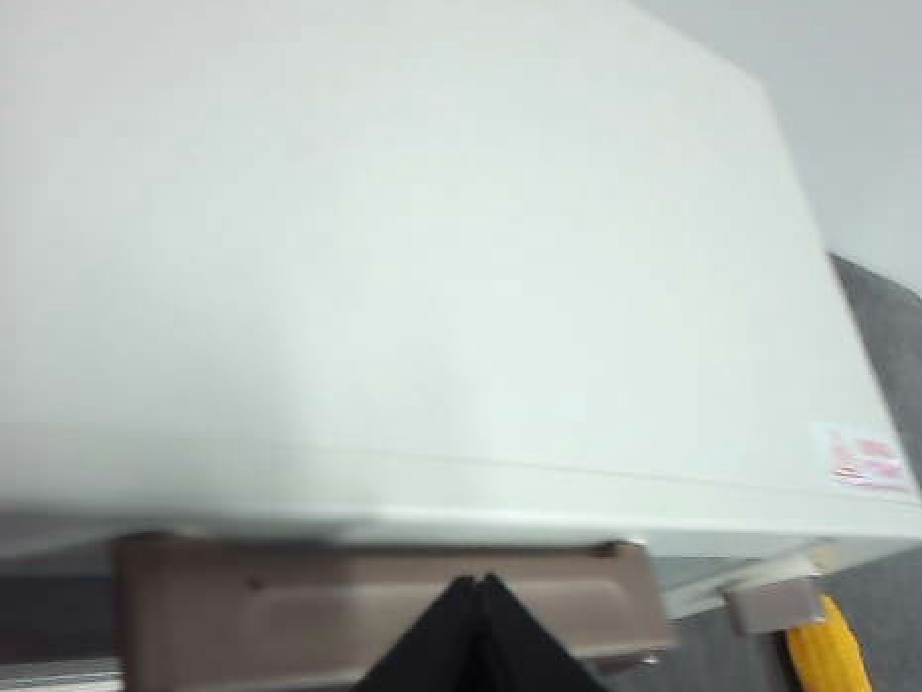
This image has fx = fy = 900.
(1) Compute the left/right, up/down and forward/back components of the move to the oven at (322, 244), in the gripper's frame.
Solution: It's 3.3 cm left, 4.0 cm up and 8.7 cm forward in the gripper's frame.
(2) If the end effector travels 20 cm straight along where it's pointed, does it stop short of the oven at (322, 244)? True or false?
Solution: false
